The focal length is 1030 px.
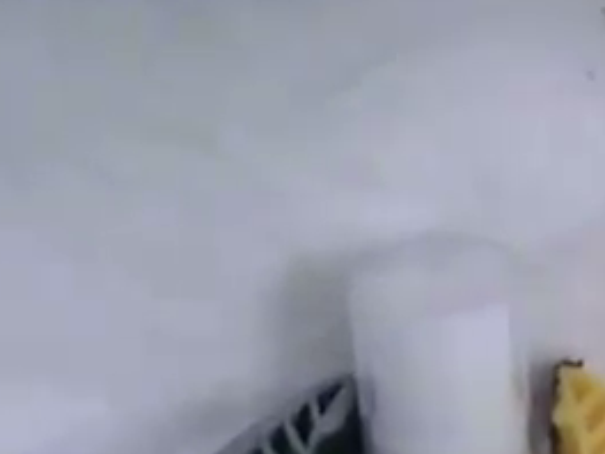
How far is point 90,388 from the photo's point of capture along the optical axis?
13.3 cm

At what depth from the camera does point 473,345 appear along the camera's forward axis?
0.363 ft

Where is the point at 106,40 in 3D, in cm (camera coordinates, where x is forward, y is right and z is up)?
(12.0, -2.1, 2.1)

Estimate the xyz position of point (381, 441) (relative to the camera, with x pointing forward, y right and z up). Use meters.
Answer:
(0.116, 0.009, -0.024)

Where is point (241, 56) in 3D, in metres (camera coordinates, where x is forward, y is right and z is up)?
(0.119, -0.007, 0.019)

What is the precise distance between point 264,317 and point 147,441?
0.073 feet

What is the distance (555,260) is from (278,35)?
42 mm

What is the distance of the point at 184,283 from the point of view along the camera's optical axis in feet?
0.419

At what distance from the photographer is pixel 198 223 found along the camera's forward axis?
0.125 metres

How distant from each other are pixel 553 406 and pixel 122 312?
0.054 m

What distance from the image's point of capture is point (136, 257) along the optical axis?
127 millimetres

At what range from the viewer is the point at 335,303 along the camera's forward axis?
0.127 metres

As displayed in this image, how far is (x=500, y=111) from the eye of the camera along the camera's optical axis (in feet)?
0.388

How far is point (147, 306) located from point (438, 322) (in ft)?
0.124

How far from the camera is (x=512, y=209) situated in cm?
12.2

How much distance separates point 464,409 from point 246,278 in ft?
0.104

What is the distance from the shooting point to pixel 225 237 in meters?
0.126
